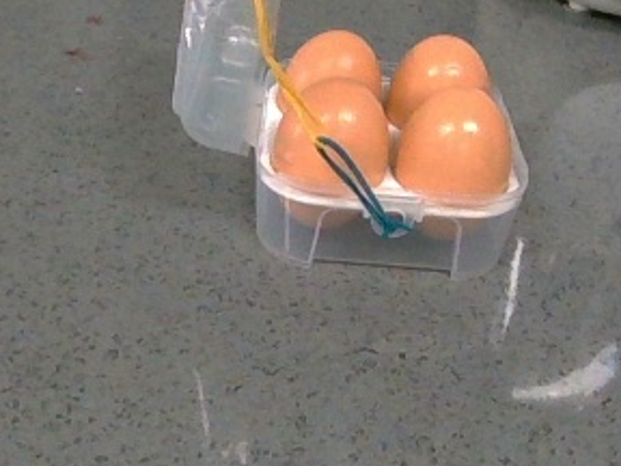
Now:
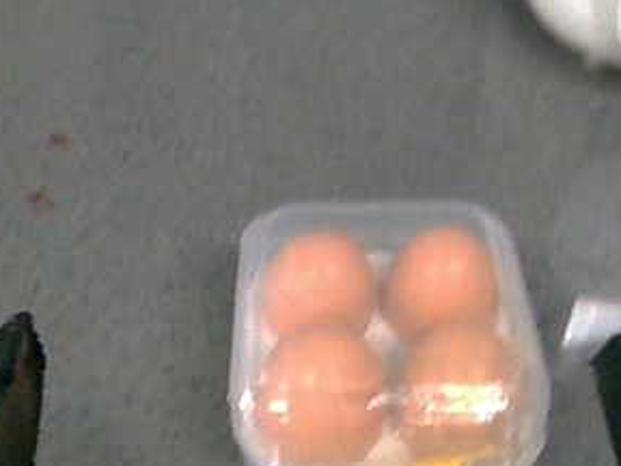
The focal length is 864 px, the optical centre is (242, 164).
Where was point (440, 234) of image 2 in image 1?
[440, 39]
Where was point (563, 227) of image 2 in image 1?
[545, 105]
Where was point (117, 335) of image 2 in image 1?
[143, 141]
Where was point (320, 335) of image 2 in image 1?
[335, 85]
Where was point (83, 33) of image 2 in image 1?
out of view
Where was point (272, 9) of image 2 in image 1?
out of view
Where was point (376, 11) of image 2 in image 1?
out of view
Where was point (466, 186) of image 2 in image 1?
hidden
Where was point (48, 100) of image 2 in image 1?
out of view
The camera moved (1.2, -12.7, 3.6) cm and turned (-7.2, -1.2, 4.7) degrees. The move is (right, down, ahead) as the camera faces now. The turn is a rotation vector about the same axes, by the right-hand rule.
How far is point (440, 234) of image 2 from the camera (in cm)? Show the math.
Match in image 1: (440, 39)
Lens distortion: small
Without the rotation = (440, 39) rotated by (7.2, 1.2, -4.7) degrees = (449, -93)
Disparity in y = -93 − 234 = -327 px
Pixels from centre = -93 − 164 = -257 px
Depth = (focal length × move down − pixels from centre × move ahead) ÷ disparity = (864 × (-12.7) − (-257) × 3.6) ÷ (-327) = (-10972.8 − (-925.2)) ÷ (-327) = -10047.6 ÷ (-327) = 30.7 cm
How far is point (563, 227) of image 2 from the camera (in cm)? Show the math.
Match in image 1: (545, 105)
Lens distortion: small
Without the rotation = (545, 105) rotated by (7.2, 1.2, -4.7) degrees = (561, -33)
Disparity in y = -33 − 227 = -260 px
Pixels from centre = -33 − 164 = -197 px
Depth = (focal length × move down − pixels from centre × move ahead) ÷ disparity = (864 × (-12.7) − (-197) × 3.6) ÷ (-260) = (-10972.8 − (-709.2)) ÷ (-260) = -10263.6 ÷ (-260) = 39.5 cm
